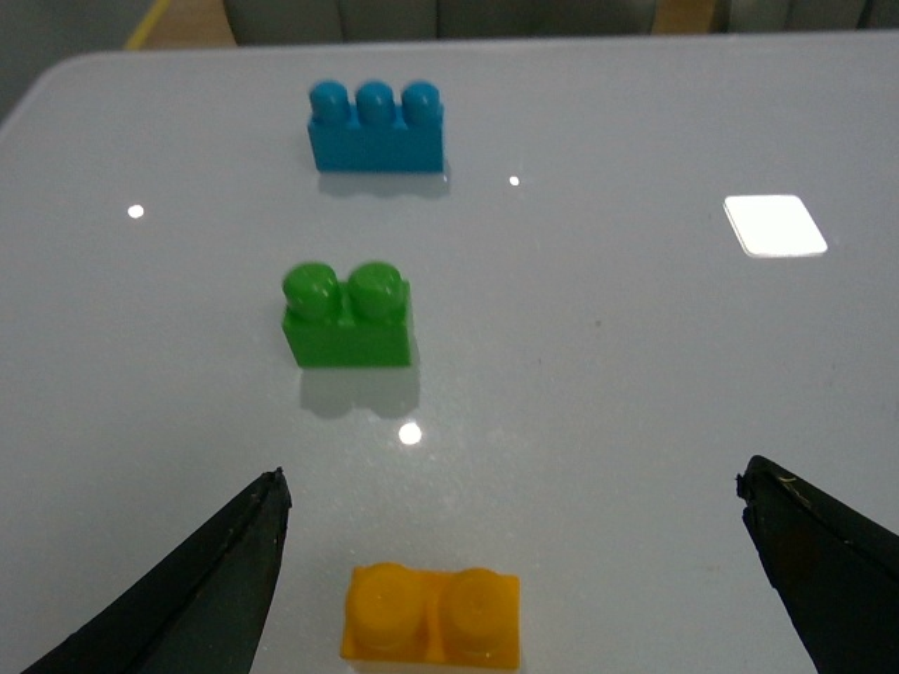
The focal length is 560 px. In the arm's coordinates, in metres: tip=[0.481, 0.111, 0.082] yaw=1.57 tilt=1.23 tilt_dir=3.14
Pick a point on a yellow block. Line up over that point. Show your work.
Yellow block: pixel (433, 615)
Where the gripper would land: (467, 619)
Gap right in the image ≈ -0.011 m
Gap up in the image ≈ 0.003 m
Image right, in the arm's axes = (cos(yaw), sin(yaw)) = (cos(1.57), sin(1.57)) = (0.001, 1.000)
Image up, in the arm's axes = (-sin(yaw), cos(yaw)) = (-1.000, 0.001)
Move = gap right · image right + gap up · image up = -0.011 · (0.001, 1.000) + 0.003 · (-1.000, 0.001) = (-0.003, -0.011) m
Goal = tip + move = (0.481, 0.111) + (-0.003, -0.011) = (0.478, 0.100) m
Distance to move = √((-0.003)² + (-0.011)²) = 0.011 m
Lined up before the move (within 0.02 m)? 0.011 < 0.02, so yes
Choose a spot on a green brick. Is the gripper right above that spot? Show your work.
Green brick: pixel (347, 318)
Where the gripper would land: (467, 619)
Gap right in the image ≈ -0.058 m
Gap up in the image ≈ 0.145 m
Image right, in the arm's axes = (cos(yaw), sin(yaw)) = (cos(1.57), sin(1.57)) = (0.001, 1.000)
Image up, in the arm's axes = (-sin(yaw), cos(yaw)) = (-1.000, 0.001)
Move = gap right · image right + gap up · image up = -0.058 · (0.001, 1.000) + 0.145 · (-1.000, 0.001) = (-0.145, -0.058) m
Goal = tip + move = (0.481, 0.111) + (-0.145, -0.058) = (0.336, 0.053) m
Distance to move = √((-0.145)² + (-0.058)²) = 0.156 m
Lined up (within 0.02 m)? 0.156 ≥ 0.02, so no
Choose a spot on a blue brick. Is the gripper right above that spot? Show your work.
Blue brick: pixel (375, 127)
Where the gripper would land: (467, 619)
Gap right in the image ≈ -0.059 m
Gap up in the image ≈ 0.322 m
Image right, in the arm's axes = (cos(yaw), sin(yaw)) = (cos(1.57), sin(1.57)) = (0.001, 1.000)
Image up, in the arm's axes = (-sin(yaw), cos(yaw)) = (-1.000, 0.001)
Move = gap right · image right + gap up · image up = -0.059 · (0.001, 1.000) + 0.322 · (-1.000, 0.001) = (-0.322, -0.059) m
Goal = tip + move = (0.481, 0.111) + (-0.322, -0.059) = (0.159, 0.052) m
Distance to move = √((-0.322)² + (-0.059)²) = 0.327 m
Lined up (within 0.02 m)? 0.327 ≥ 0.02, so no
